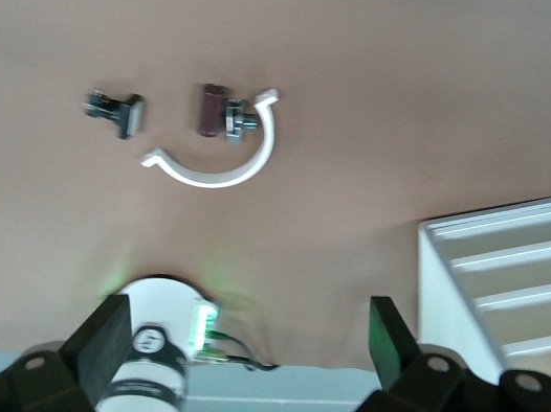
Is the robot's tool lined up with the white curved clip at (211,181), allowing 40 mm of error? No.
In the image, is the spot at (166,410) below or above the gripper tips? Below.
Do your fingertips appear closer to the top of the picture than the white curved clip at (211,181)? No.
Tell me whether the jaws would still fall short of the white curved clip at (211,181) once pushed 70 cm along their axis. No.
